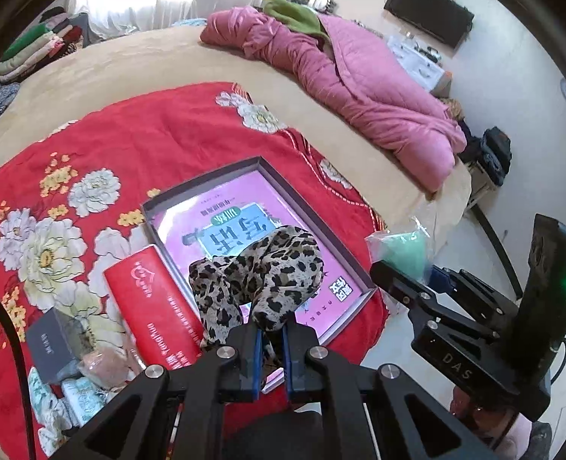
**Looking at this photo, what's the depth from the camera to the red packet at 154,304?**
187mm.

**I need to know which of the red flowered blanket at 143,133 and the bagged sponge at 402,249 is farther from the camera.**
The red flowered blanket.

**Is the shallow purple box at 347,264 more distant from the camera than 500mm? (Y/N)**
N.

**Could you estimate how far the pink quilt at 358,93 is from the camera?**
596mm.

